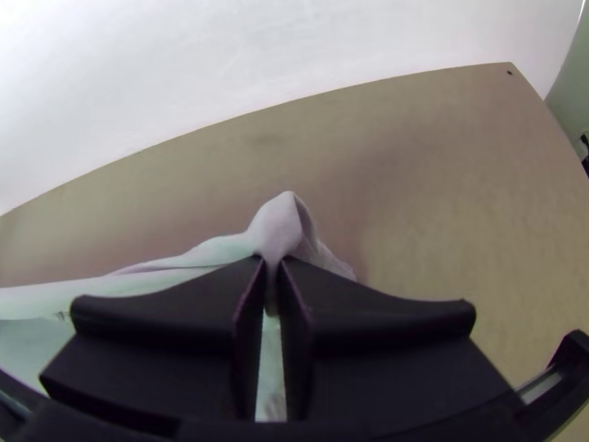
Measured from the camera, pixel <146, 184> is 25cm away.
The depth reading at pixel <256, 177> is 23cm.
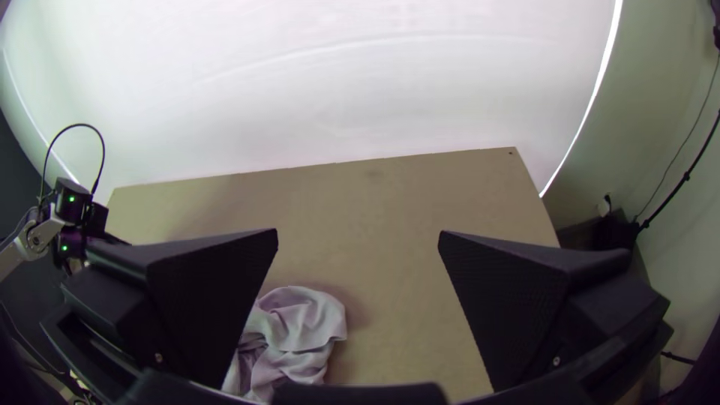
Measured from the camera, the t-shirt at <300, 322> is 31cm away.
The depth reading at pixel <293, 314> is 32cm.
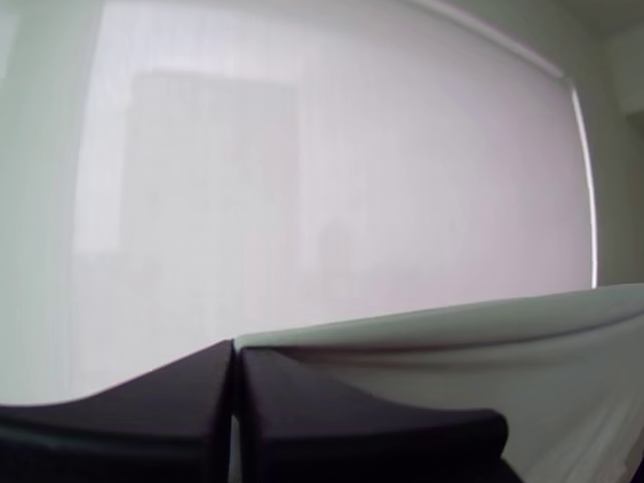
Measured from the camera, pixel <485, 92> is 69cm away.
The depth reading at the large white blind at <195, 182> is 47cm.
